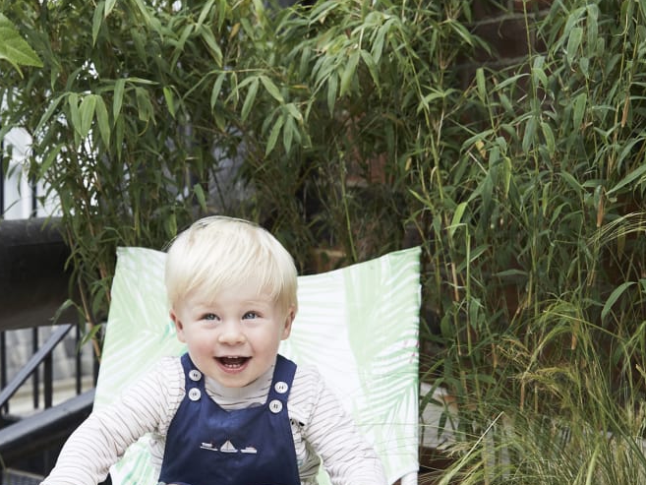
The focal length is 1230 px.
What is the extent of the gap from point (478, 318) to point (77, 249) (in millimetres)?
923

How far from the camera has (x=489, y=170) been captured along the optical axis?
85.7 inches

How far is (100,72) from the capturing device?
8.12 ft

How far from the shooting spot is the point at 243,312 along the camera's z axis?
2026mm

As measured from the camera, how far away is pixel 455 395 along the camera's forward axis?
234 cm

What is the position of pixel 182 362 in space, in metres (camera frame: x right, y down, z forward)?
(-0.25, 0.21, 2.14)

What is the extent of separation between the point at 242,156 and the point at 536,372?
971 millimetres

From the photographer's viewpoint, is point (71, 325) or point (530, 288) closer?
point (530, 288)

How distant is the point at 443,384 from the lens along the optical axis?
2417 mm

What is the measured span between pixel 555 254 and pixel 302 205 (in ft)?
2.86

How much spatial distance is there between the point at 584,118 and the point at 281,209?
82cm

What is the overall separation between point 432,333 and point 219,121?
0.63m

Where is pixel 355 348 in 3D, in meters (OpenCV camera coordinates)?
(0.06, 0.21, 2.39)

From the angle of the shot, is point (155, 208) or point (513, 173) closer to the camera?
point (513, 173)

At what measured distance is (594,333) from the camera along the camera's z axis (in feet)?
7.79

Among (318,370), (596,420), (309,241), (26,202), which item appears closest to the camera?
(596,420)

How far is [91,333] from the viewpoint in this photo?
2662 millimetres

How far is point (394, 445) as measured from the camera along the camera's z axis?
221 cm

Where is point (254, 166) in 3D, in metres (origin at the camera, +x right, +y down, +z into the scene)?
(-0.15, -0.16, 2.68)

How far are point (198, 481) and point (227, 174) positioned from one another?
0.89 metres

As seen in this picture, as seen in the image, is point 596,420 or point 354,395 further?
point 354,395

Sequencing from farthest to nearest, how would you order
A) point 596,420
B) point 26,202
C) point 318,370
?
point 26,202, point 318,370, point 596,420

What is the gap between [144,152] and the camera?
2544 millimetres
